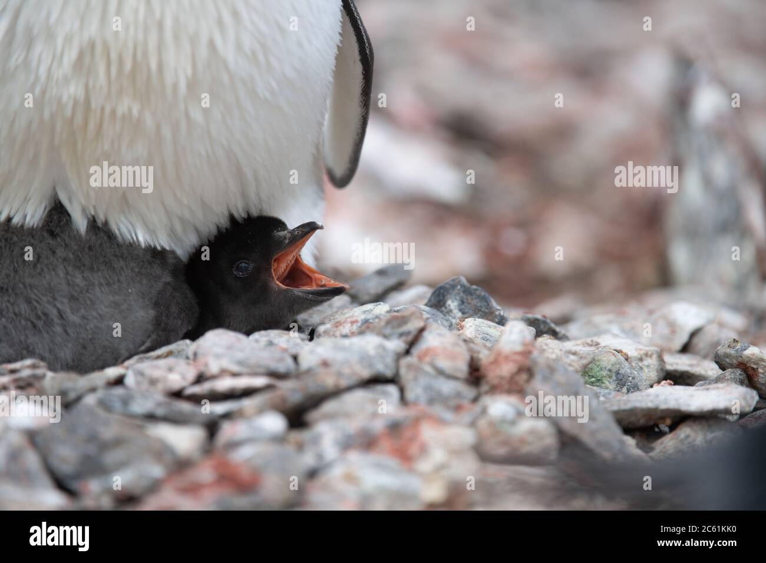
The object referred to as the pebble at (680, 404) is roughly 0.074 metres long.
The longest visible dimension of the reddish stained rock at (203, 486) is 0.052 metres.
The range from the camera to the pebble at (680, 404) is 0.663 metres.
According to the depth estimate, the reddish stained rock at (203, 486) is 0.553 metres from the camera.
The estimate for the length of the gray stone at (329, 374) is 0.087 metres.
